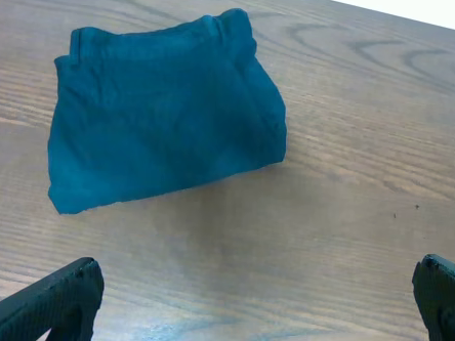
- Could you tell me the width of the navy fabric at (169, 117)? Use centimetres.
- 26.2 cm
